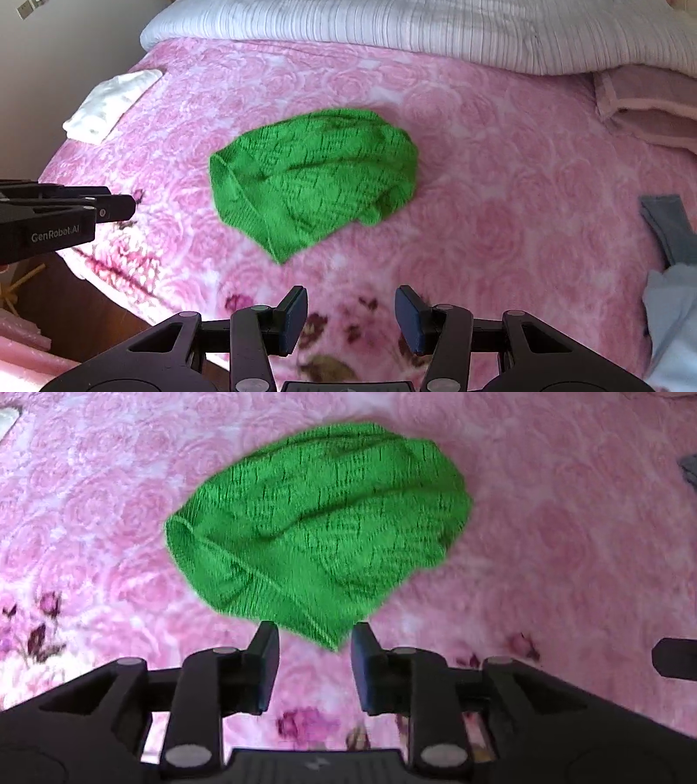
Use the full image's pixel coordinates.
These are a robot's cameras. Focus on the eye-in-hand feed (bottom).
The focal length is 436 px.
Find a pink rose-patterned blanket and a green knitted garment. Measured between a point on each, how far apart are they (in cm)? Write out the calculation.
Pink rose-patterned blanket: pixel (104, 456), depth ~ 69.9 cm
Green knitted garment: pixel (320, 527), depth ~ 52.1 cm
Gap across the image ~ 39.8 cm
Depth gap = 69.9 - 52.1 = 17.8 cm
Straight-line distance = sqrt(gap across the image**2 + depth gap**2) = sqrt(39.8**2 + 17.8**2) = 43.6 cm
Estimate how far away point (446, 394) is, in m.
0.758
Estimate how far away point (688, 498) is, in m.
0.600
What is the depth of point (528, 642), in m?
0.477
